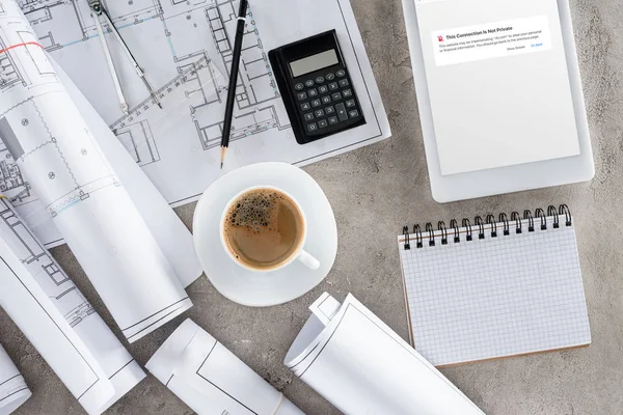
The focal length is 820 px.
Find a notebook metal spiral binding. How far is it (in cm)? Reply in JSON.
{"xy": [487, 223], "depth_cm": 95.5}
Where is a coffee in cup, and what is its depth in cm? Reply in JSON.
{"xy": [263, 228], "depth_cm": 88.0}
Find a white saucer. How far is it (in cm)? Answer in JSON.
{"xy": [274, 279], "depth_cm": 89.6}
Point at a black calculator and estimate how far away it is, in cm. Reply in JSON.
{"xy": [316, 87], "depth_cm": 92.8}
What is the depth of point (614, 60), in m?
0.954
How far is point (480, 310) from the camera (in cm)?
95.0
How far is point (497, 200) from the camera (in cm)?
96.1
